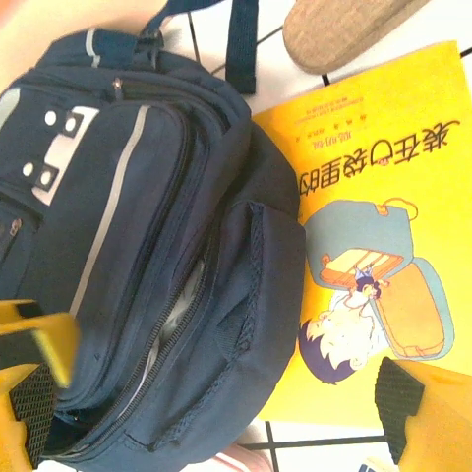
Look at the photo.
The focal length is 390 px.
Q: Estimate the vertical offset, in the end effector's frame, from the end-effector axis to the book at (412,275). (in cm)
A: down: 4.4 centimetres
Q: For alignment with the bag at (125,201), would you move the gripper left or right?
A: left
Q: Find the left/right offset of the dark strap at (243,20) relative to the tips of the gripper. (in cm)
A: right: 3.0 centimetres
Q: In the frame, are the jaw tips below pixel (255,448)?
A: no
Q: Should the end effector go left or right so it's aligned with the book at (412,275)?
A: right
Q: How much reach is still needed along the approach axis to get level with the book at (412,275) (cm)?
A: 12.0 centimetres
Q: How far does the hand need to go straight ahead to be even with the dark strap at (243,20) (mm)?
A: 318 millimetres
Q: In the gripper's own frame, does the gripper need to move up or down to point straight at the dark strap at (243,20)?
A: up
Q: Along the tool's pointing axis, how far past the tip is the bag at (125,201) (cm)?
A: 19.1 centimetres
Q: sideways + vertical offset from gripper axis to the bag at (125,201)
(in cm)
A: left: 5.9 centimetres, then down: 2.6 centimetres
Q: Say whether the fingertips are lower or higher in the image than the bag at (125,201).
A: lower
